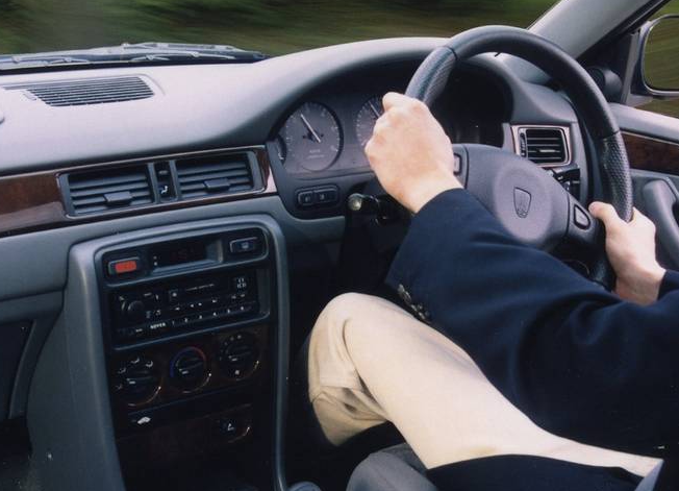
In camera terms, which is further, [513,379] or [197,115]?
[197,115]

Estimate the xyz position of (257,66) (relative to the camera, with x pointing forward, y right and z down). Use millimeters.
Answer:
(2528, -184, -404)

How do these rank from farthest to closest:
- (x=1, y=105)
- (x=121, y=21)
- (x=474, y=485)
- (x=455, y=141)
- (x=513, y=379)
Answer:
(x=121, y=21)
(x=455, y=141)
(x=1, y=105)
(x=474, y=485)
(x=513, y=379)

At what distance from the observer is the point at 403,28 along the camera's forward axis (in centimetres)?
482

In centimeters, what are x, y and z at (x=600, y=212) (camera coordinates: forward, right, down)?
(217, 51, -6)

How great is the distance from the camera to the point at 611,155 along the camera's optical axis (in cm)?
231

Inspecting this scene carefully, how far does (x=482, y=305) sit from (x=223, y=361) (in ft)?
4.02

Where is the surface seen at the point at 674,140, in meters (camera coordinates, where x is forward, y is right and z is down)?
(2.97, 0.90, -0.28)

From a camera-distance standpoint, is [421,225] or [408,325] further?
[408,325]

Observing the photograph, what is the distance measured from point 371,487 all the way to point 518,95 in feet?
3.42

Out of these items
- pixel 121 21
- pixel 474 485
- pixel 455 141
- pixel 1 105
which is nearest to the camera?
pixel 474 485

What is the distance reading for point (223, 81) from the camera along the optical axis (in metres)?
2.49

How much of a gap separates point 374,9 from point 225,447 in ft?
9.27

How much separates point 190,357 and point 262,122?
1.75 ft

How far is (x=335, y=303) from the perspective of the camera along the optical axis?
229cm

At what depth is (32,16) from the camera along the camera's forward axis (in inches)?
215

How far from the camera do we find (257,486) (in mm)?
2656

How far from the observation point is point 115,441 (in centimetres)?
236

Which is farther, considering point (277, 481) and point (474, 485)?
point (277, 481)

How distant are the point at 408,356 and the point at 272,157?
2.16 feet

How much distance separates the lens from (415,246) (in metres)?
1.46

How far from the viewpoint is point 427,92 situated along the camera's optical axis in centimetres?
197

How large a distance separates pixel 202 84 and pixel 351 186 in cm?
40
